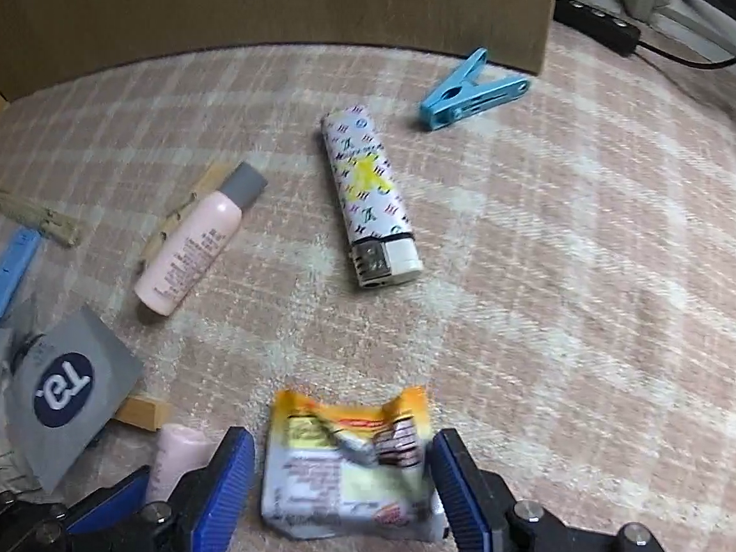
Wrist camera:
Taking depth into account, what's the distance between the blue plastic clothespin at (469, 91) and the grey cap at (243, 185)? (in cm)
10.6

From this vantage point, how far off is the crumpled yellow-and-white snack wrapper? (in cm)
12.7

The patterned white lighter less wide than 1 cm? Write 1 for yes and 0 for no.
0

